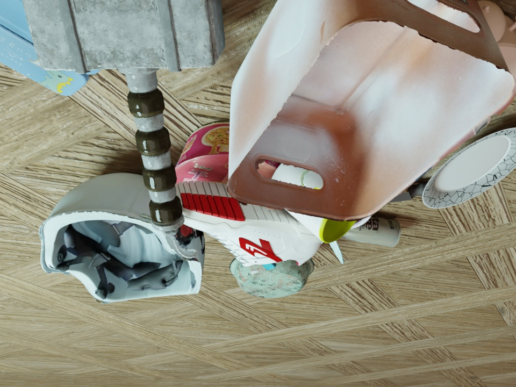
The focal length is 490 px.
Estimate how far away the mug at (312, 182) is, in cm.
67.3
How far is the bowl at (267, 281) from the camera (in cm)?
91.2
